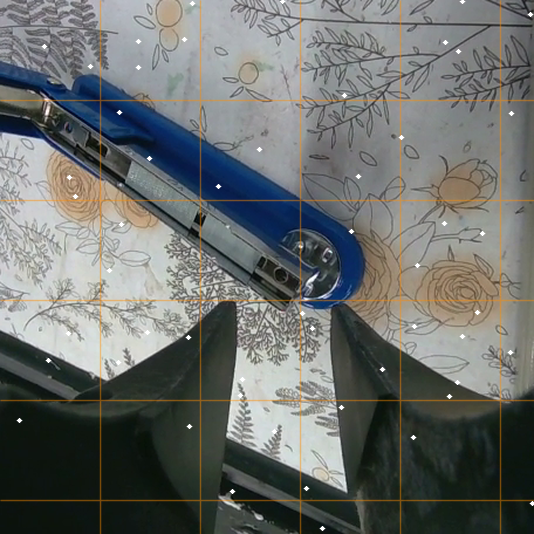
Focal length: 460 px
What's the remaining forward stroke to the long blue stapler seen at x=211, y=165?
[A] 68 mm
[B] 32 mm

[A] 68 mm

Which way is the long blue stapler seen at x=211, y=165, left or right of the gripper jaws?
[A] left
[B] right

[A] left

